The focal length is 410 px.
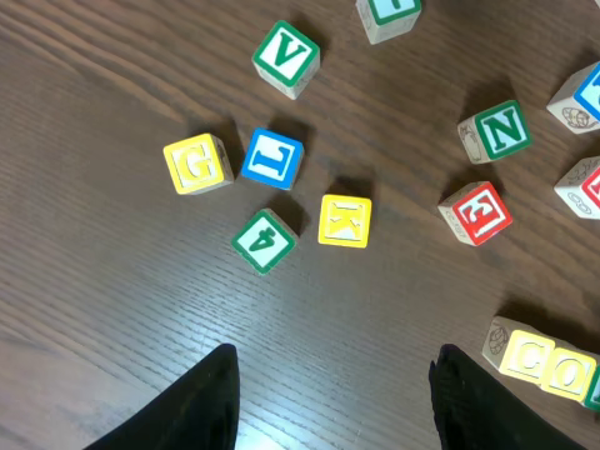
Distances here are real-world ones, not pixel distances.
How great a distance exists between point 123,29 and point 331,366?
0.27m

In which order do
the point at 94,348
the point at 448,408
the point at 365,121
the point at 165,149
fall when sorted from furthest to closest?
the point at 94,348 > the point at 365,121 > the point at 165,149 > the point at 448,408

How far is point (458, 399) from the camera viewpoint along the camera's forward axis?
0.07 metres

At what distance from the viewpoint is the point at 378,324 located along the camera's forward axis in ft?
0.91

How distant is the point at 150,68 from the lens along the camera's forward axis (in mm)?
276

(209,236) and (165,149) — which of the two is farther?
(209,236)

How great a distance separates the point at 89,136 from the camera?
0.923 ft

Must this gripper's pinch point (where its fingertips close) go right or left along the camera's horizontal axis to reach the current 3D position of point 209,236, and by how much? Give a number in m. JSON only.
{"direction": "left", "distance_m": 0.068}

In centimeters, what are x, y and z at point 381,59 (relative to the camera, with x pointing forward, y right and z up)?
(26.7, 5.5, 11.1)

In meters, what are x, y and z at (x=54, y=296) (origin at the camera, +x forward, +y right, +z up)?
(0.290, -0.167, -0.049)

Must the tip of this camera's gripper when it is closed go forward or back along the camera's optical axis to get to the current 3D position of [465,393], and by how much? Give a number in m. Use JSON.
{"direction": "back", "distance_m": 0.024}

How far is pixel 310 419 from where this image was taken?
0.29 m

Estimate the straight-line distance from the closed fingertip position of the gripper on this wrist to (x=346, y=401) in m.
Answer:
0.21

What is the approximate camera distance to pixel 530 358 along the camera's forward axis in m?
0.24

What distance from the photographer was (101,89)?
279mm

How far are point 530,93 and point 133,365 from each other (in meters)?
0.33

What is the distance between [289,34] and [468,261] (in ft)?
0.61

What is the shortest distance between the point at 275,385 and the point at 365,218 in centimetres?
13.6

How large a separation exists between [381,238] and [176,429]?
0.23m

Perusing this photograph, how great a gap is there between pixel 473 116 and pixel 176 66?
0.20m

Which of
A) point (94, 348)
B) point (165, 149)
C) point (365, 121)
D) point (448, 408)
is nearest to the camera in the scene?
point (448, 408)

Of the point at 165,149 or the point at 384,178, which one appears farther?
the point at 384,178

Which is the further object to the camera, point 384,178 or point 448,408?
point 384,178

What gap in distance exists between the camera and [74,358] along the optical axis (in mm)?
293

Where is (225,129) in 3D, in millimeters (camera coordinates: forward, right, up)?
(276, -49, 64)

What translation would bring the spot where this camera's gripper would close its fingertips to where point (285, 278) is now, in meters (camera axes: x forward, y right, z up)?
(0.185, -0.016, -0.003)

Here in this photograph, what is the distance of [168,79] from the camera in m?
0.28
